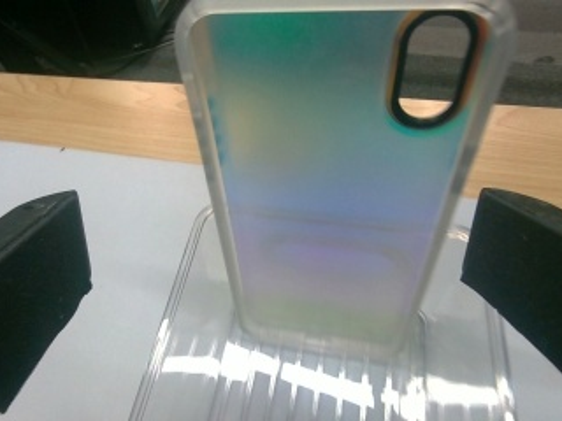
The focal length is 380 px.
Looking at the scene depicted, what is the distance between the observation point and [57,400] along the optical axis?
176mm

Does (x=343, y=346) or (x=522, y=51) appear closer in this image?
(x=343, y=346)

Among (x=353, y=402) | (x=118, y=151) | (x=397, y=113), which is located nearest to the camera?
(x=397, y=113)

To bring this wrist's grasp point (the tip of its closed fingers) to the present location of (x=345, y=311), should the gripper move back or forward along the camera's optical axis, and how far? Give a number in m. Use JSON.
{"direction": "forward", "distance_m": 0.055}

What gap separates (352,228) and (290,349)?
3.11 inches

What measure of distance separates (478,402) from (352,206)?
0.352ft

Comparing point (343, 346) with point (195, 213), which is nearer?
point (343, 346)

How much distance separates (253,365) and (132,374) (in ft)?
0.198

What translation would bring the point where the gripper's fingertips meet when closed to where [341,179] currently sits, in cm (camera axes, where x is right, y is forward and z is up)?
(1.9, 0.7, 1.6)

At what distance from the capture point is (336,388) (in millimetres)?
171

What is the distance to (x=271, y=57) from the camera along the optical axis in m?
0.097

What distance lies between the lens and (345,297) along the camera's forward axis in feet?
0.529

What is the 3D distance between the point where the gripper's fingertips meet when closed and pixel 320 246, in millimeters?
33

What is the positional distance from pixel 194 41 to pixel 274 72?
0.073 ft

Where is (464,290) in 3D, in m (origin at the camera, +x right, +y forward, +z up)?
(0.089, 0.194, -0.039)

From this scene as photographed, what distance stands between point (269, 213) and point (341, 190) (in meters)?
0.027

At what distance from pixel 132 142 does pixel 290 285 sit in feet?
0.672

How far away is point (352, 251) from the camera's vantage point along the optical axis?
0.142 metres

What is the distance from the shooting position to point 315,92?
0.334ft

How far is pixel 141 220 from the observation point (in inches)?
9.13

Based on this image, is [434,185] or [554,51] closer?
[434,185]

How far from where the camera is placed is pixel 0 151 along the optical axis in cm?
27.8

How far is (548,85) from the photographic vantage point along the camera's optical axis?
1.323m

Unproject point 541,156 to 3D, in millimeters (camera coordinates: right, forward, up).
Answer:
(168, 261, 35)

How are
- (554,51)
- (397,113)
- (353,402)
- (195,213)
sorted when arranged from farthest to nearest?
(554,51)
(195,213)
(353,402)
(397,113)

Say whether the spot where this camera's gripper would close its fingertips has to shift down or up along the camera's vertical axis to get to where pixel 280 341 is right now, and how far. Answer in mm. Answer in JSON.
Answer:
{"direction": "down", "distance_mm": 56}

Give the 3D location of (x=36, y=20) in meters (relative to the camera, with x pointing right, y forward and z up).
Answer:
(-0.814, 1.195, 0.635)
